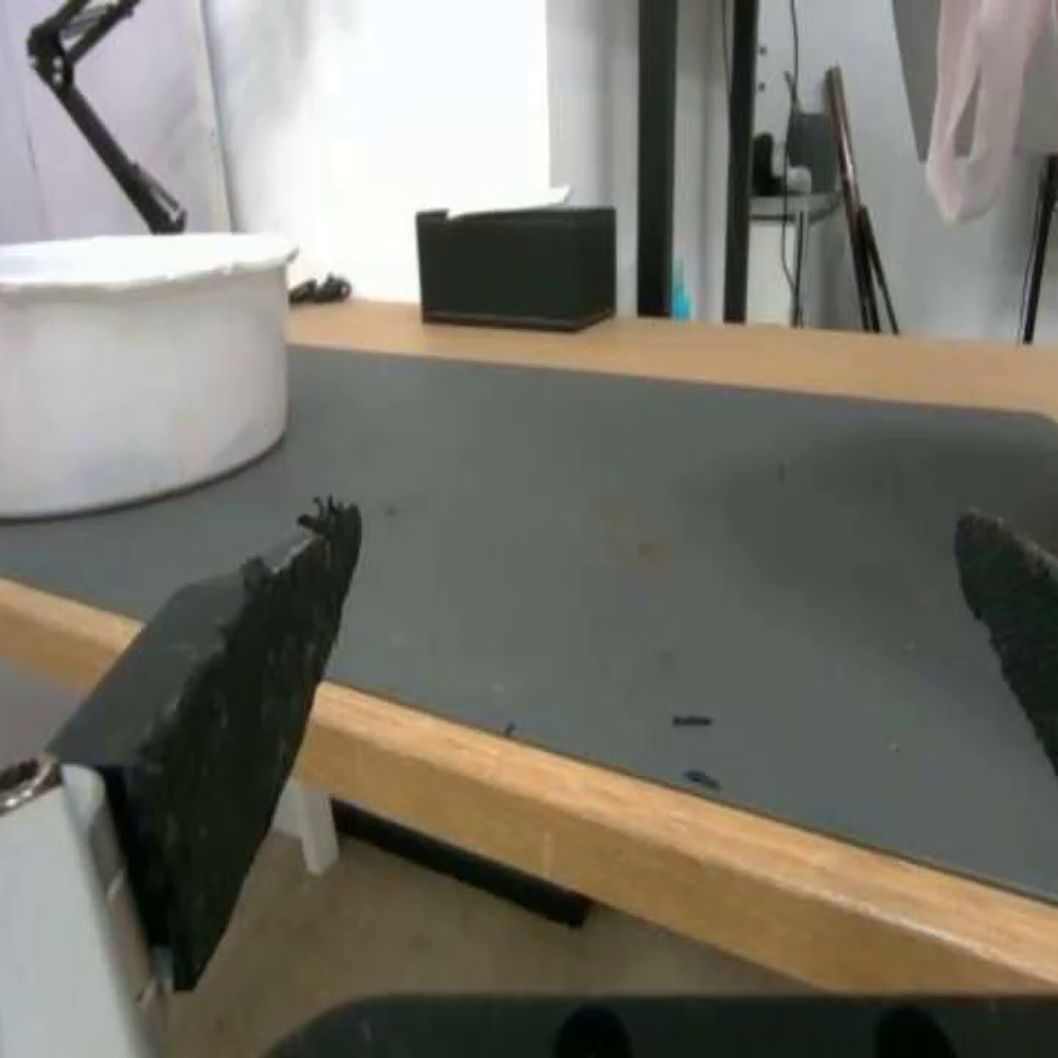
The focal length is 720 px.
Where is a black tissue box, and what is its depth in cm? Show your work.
Pixel: (534, 269)
Edge pixels: (419, 272), (614, 268)
Size in the image = √((614 − 419)² + (272 − 268)²) = 195 px
True size ≈ 22.6 cm
Distance from the camera = focal length × true size ÷ size in the image = 720 × 22.6 ÷ 195 = 83.4 cm
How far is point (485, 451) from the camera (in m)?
0.473
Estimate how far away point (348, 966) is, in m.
1.192
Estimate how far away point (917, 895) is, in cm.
19.1
